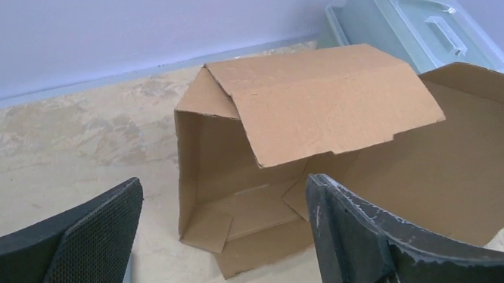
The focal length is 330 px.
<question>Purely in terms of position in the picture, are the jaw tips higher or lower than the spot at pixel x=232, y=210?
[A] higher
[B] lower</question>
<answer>A</answer>
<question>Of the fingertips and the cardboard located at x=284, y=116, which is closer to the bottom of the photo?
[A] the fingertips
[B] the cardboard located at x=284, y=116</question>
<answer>A</answer>
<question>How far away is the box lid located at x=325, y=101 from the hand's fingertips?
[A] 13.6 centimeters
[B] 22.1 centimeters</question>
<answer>A</answer>
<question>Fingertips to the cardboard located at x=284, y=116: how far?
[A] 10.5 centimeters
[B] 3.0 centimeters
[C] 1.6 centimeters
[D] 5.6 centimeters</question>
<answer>A</answer>
